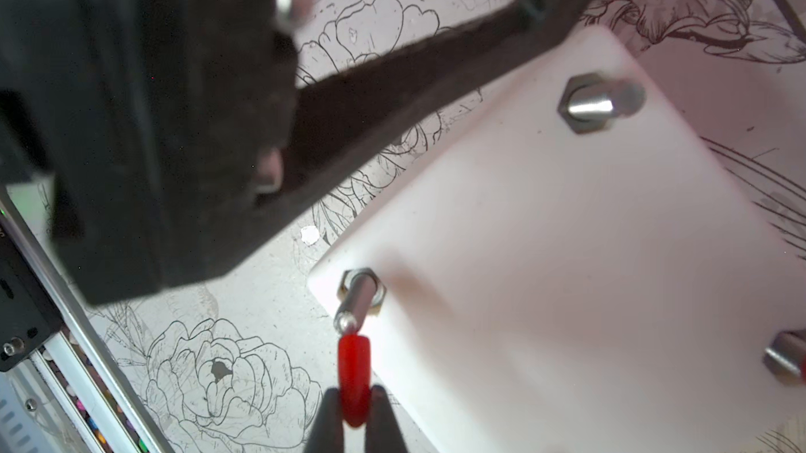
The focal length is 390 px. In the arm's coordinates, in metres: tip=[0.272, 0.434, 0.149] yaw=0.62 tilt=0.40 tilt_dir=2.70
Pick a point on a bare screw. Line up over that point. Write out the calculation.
Bare screw: pixel (357, 296)
Going straight down, the gripper lands at: (371, 353)
Gap right in the picture ≈ -0.002 m
Gap up in the picture ≈ 0.023 m
Picture right, in the arm's axes = (cos(yaw), sin(yaw)) = (cos(0.62), sin(0.62)) = (0.814, 0.581)
Picture up, in the arm's axes = (-sin(yaw), cos(yaw)) = (-0.581, 0.814)
Move = gap right * picture right + gap up * picture up = -0.002 * (0.814, 0.581) + 0.023 * (-0.581, 0.814) = (-0.015, 0.018) m
New position = tip + move = (0.272, 0.434) + (-0.015, 0.018) = (0.257, 0.452) m
Length of the move = sqrt((-0.015)^2 + 0.018^2) = 0.023 m
Lined up already (within 0.02 m)? 0.023 >= 0.02, so no
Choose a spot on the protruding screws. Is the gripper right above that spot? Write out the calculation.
Protruding screws: pixel (598, 100)
Going straight down, the gripper lands at: (371, 353)
Gap right in the picture ≈ 0.056 m
Gap up in the picture ≈ 0.072 m
Picture right, in the arm's axes = (cos(yaw), sin(yaw)) = (cos(0.62), sin(0.62)) = (0.814, 0.581)
Picture up, in the arm's axes = (-sin(yaw), cos(yaw)) = (-0.581, 0.814)
Move = gap right * picture right + gap up * picture up = 0.056 * (0.814, 0.581) + 0.072 * (-0.581, 0.814) = (0.004, 0.091) m
New position = tip + move = (0.272, 0.434) + (0.004, 0.091) = (0.276, 0.525) m
Length of the move = sqrt(0.004^2 + 0.091^2) = 0.091 m
Lined up (within 0.02 m)? 0.091 >= 0.02, so no
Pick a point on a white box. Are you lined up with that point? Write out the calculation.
White box: pixel (587, 270)
Going straight down, the gripper lands at: (371, 353)
Gap right in the picture ≈ 0.059 m
Gap up in the picture ≈ 0.031 m
Picture right, in the arm's axes = (cos(yaw), sin(yaw)) = (cos(0.62), sin(0.62)) = (0.814, 0.581)
Picture up, in the arm's axes = (-sin(yaw), cos(yaw)) = (-0.581, 0.814)
Move = gap right * picture right + gap up * picture up = 0.059 * (0.814, 0.581) + 0.031 * (-0.581, 0.814) = (0.030, 0.060) m
New position = tip + move = (0.272, 0.434) + (0.030, 0.060) = (0.302, 0.494) m
Length of the move = sqrt(0.030^2 + 0.060^2) = 0.067 m
Lined up (within 0.02 m)? 0.067 >= 0.02, so no
